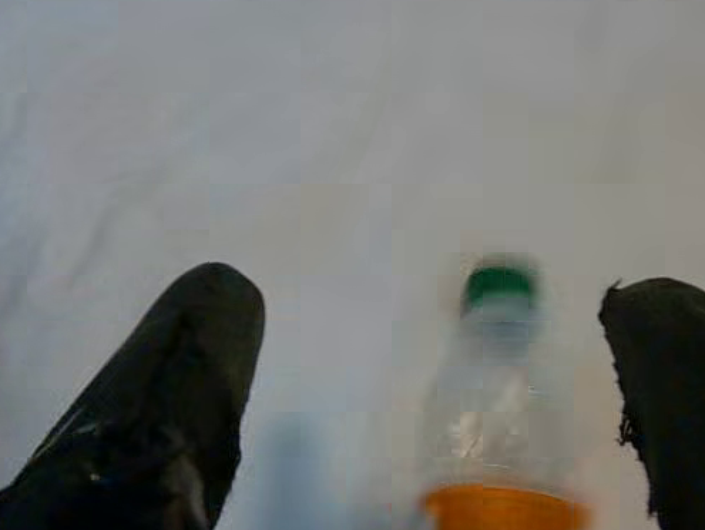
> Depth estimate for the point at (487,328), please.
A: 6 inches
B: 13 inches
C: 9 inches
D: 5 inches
C
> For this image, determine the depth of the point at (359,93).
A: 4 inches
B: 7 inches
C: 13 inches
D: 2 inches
C
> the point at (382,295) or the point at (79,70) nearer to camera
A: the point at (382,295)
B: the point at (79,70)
A
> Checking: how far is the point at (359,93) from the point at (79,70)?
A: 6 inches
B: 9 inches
A
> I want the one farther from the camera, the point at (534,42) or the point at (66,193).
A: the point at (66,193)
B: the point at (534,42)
B
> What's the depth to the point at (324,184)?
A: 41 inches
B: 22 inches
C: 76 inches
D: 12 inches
D
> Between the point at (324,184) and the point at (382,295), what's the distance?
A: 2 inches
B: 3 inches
B
